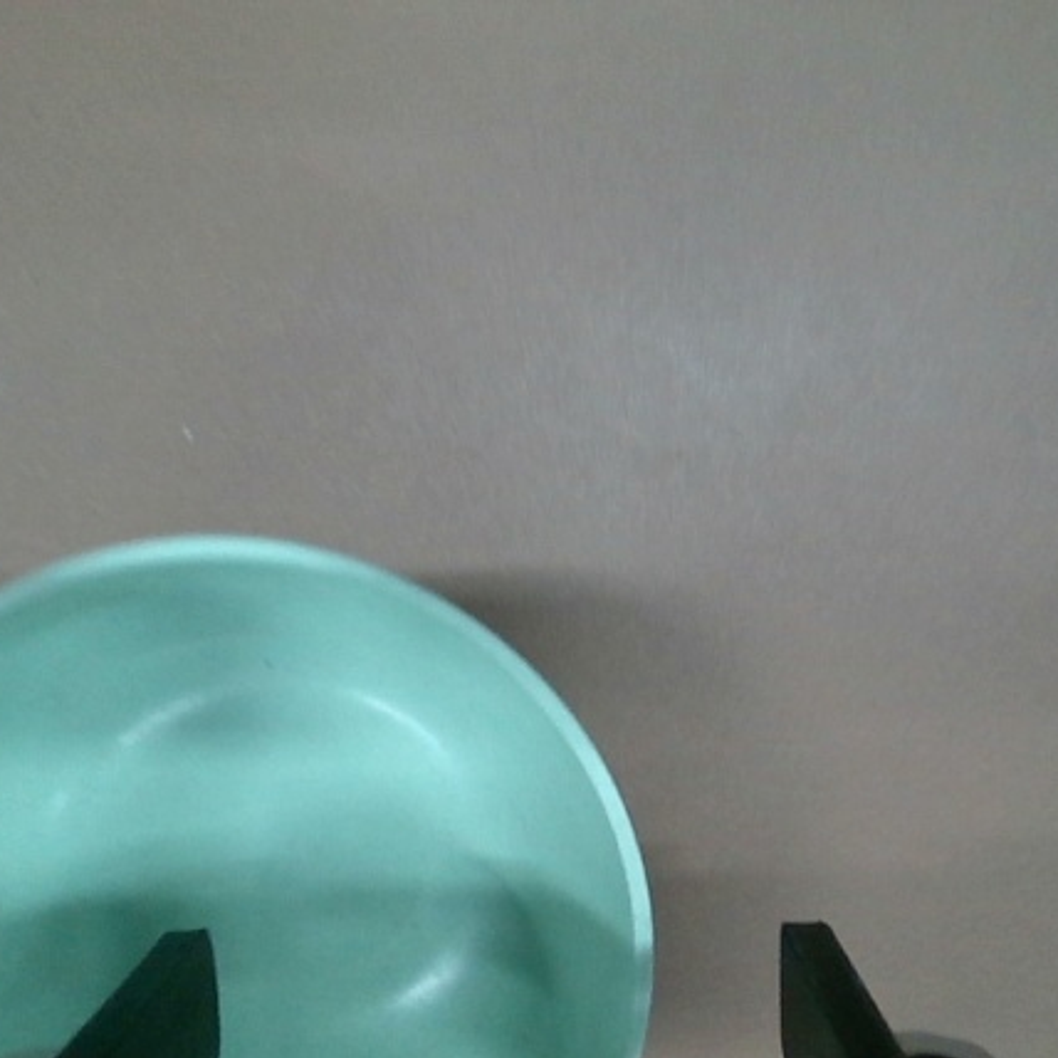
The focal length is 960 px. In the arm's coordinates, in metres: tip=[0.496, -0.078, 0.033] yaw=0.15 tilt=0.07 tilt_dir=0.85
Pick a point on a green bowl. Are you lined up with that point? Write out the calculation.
Green bowl: pixel (213, 844)
Going straight down, the gripper lands at: (499, 882)
Error right in the picture ≈ -0.058 m
Error up in the picture ≈ 0.009 m
Picture right, in the arm's axes = (cos(yaw), sin(yaw)) = (cos(0.15), sin(0.15)) = (0.989, 0.149)
Picture up, in the arm's axes = (-sin(yaw), cos(yaw)) = (-0.149, 0.989)
Move = error right · picture right + error up · picture up = -0.058 · (0.989, 0.149) + 0.009 · (-0.149, 0.989) = (-0.059, 0.000) m
Goal = tip + move = (0.496, -0.078) + (-0.059, 0.000) = (0.437, -0.078) m
Length of the move = √((-0.059)² + 0.000²) = 0.059 m
Lined up (within 0.02 m)? 0.059 ≥ 0.02, so no
